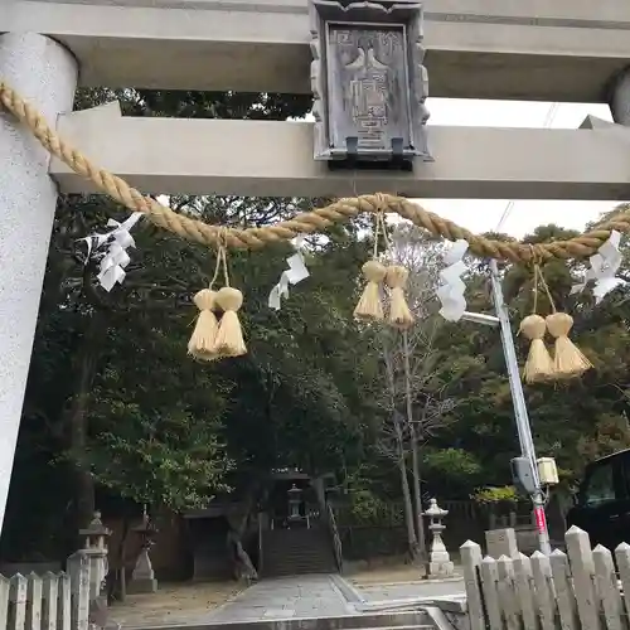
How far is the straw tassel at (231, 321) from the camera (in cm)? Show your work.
Edge pixels: (227, 286), (231, 356)
Real size ≈ 26.6 cm
Apparent size = sqrt((231 - 227)^2 + (356 - 286)^2) = 70 px
Focal length ≈ 640 px
Depth = focal length * real size / apparent size = 640 * 26.6 / 70 = 243.2 cm
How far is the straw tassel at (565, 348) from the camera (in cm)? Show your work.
Edge pixels: (563, 312), (574, 375)
Real size ≈ 25.3 cm
Apparent size = sqrt((574 - 563)^2 + (375 - 312)^2) = 64 px
Depth = focal length * real size / apparent size = 640 * 25.3 / 64 = 253.0 cm
